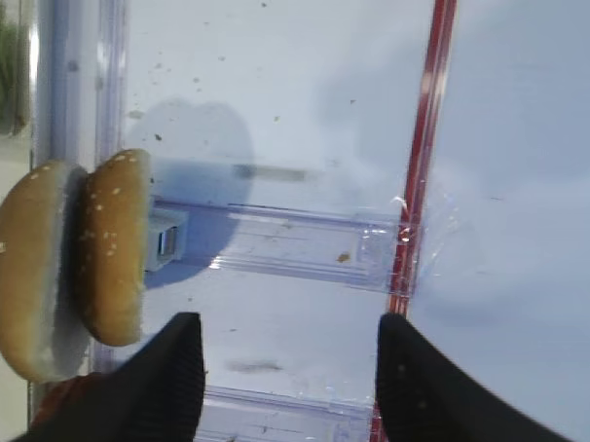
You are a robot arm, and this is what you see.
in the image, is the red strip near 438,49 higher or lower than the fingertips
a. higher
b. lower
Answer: a. higher
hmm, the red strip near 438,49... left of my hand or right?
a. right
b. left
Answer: a. right
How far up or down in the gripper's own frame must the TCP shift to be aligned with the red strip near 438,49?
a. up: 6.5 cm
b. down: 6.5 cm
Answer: a. up: 6.5 cm
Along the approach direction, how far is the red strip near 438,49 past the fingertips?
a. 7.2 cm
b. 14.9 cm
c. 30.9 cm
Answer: b. 14.9 cm
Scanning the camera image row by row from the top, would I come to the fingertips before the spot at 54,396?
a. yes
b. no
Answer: a. yes
